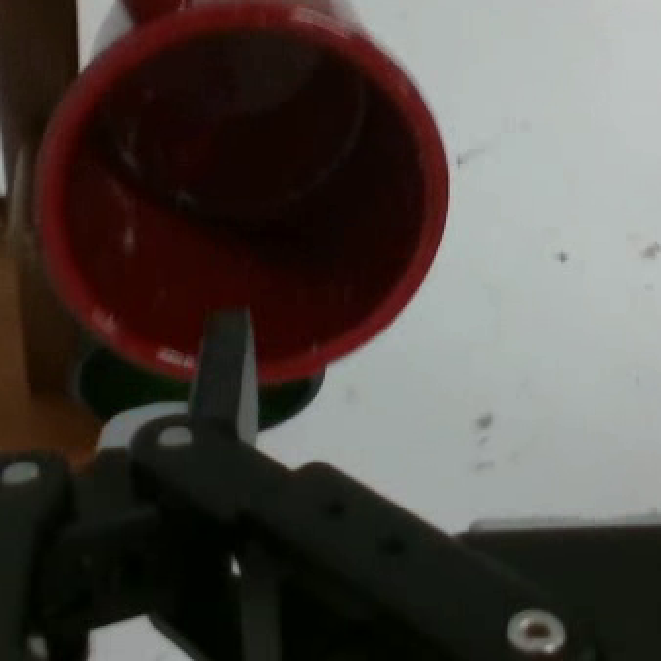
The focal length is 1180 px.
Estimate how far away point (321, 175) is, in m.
0.37
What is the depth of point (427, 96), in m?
0.62
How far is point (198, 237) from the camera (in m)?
0.35
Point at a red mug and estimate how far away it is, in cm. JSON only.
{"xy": [241, 155], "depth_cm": 37.9}
